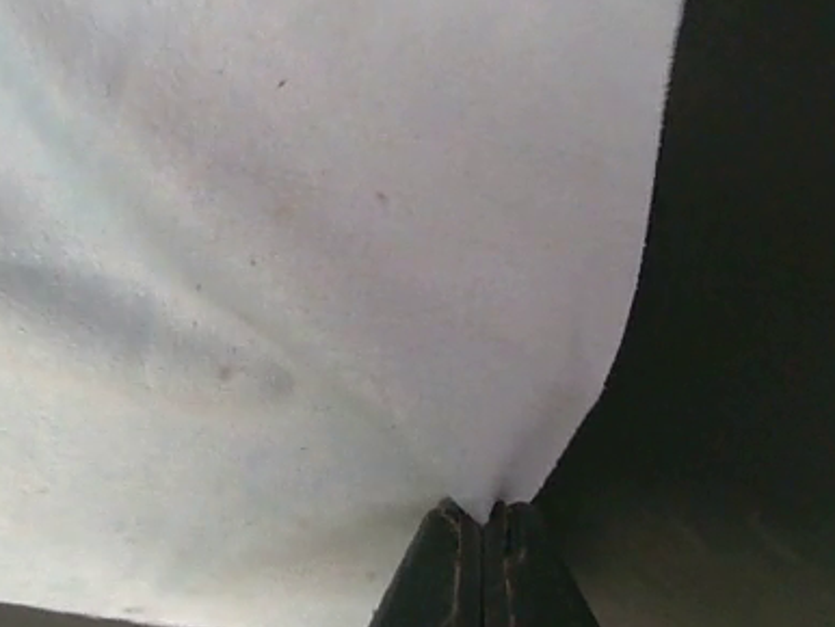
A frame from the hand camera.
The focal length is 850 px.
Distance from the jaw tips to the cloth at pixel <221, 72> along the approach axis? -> Something like 3.0 cm.
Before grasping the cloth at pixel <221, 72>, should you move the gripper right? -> No
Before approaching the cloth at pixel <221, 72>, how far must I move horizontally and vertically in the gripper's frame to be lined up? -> Go 3.2 cm left and 4.7 cm up.
